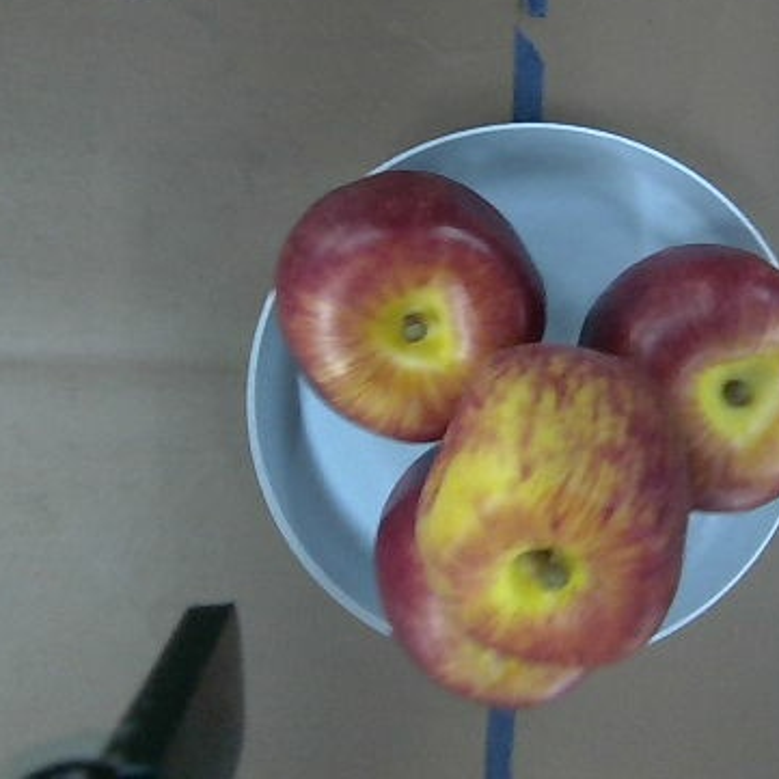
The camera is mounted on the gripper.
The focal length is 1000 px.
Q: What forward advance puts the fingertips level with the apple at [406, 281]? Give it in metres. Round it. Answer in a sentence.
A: The forward offset of the apple at [406, 281] from the gripper's fingertips along the tool axis is 0.11 metres.
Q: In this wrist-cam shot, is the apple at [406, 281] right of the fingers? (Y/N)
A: N
